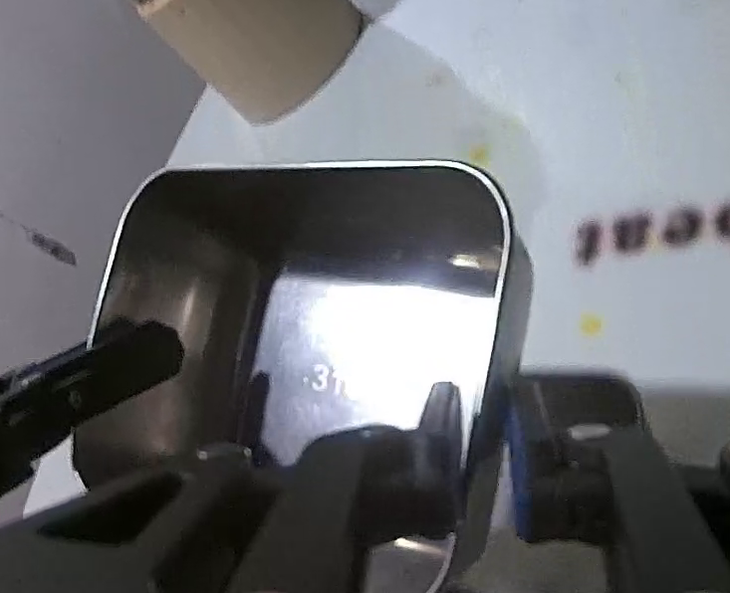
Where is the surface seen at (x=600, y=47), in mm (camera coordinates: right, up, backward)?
(134, 144, -398)

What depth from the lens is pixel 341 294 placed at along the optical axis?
19.8cm

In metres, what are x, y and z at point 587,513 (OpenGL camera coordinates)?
(0.027, -0.028, -0.088)

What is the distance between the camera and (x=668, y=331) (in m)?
0.290

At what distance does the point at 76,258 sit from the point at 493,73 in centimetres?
82.8

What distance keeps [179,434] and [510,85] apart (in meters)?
0.324

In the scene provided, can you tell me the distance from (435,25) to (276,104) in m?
0.151

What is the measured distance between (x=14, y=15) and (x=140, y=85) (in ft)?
0.817

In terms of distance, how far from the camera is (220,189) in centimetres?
18.7

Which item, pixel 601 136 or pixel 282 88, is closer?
pixel 601 136

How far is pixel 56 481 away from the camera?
0.574 m

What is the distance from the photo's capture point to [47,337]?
104.8 centimetres

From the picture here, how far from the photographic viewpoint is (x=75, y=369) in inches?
7.43

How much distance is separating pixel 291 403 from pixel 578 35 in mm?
322

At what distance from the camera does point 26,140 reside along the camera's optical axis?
3.388 ft

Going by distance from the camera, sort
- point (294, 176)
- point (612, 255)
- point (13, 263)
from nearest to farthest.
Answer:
point (294, 176) → point (612, 255) → point (13, 263)

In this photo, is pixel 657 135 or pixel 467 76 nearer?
pixel 657 135

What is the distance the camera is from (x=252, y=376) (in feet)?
0.679

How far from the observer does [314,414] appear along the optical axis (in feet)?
0.634

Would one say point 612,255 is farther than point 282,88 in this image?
No

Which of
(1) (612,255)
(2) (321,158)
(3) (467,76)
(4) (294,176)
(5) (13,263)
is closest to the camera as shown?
(4) (294,176)

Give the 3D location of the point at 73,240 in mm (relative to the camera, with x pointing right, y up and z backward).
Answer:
(-452, 78, -1084)
